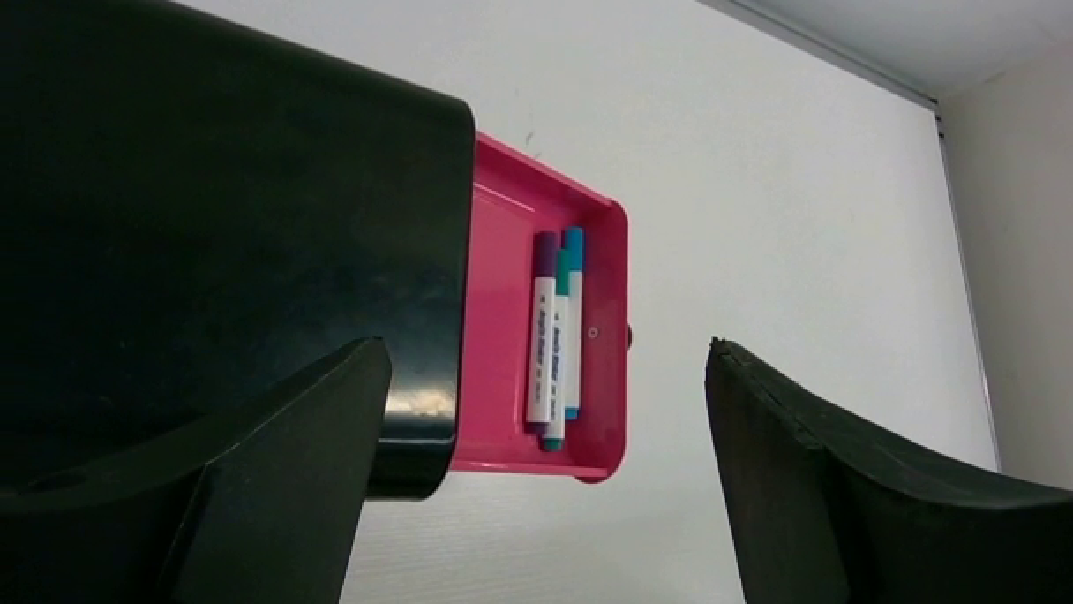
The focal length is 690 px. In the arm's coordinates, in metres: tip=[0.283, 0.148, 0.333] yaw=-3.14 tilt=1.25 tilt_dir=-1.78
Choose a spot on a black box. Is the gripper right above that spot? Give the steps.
Black box: pixel (214, 198)
Going straight down, the gripper lands at: (262, 448)
Offset right in the image: about -0.058 m
Offset up in the image: about 0.077 m
Image right, in the arm's axes = (cos(yaw), sin(yaw)) = (cos(-3.14), sin(-3.14)) = (-1.000, -0.002)
Image up, in the arm's axes = (-sin(yaw), cos(yaw)) = (0.002, -1.000)
Move = offset right * image right + offset up * image up = -0.058 * (-1.000, -0.002) + 0.077 * (0.002, -1.000) = (0.058, -0.077) m
Target = tip + move = (0.283, 0.148) + (0.058, -0.077) = (0.341, 0.071) m
Distance to move = sqrt(0.058^2 + (-0.077)^2) = 0.096 m
Lined up (within 0.02 m)? 0.096 >= 0.02, so no
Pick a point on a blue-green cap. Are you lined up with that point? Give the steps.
Blue-green cap: pixel (563, 265)
Going straight down, the gripper lands at: (262, 448)
Offset right in the image: about 0.144 m
Offset up in the image: about 0.109 m
Image right, in the arm's axes = (cos(yaw), sin(yaw)) = (cos(-3.14), sin(-3.14)) = (-1.000, -0.002)
Image up, in the arm's axes = (-sin(yaw), cos(yaw)) = (0.002, -1.000)
Move = offset right * image right + offset up * image up = 0.144 * (-1.000, -0.002) + 0.109 * (0.002, -1.000) = (-0.144, -0.109) m
Target = tip + move = (0.283, 0.148) + (-0.144, -0.109) = (0.139, 0.039) m
Distance to move = sqrt((-0.144)^2 + (-0.109)^2) = 0.181 m
Lined up (within 0.02 m)? 0.181 >= 0.02, so no
